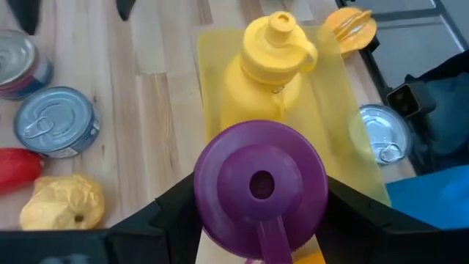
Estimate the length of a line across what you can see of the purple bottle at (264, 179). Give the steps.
True span ~ 4.5 cm
Opposite edges: (229, 250), (290, 128)
Span in pixels = sqrt((290 - 229)**2 + (250 - 128)**2) = 136 px
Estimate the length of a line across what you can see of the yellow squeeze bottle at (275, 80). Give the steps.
True span ~ 6.3 cm
Opposite edges: (232, 59), (299, 92)
Span in pixels = sqrt((299 - 232)**2 + (92 - 59)**2) = 75 px
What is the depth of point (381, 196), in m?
0.25
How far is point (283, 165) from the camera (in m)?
0.07
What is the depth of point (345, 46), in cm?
34.1
